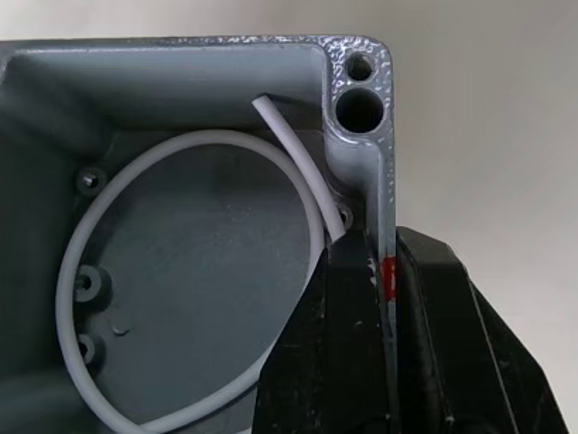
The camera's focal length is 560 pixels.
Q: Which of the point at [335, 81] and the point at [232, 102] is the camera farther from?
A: point at [232, 102]
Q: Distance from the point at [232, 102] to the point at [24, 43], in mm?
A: 36
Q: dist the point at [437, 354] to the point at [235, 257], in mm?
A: 58
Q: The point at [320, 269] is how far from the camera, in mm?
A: 78
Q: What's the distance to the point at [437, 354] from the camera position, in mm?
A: 64
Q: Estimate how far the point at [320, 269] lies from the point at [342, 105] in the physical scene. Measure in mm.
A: 26
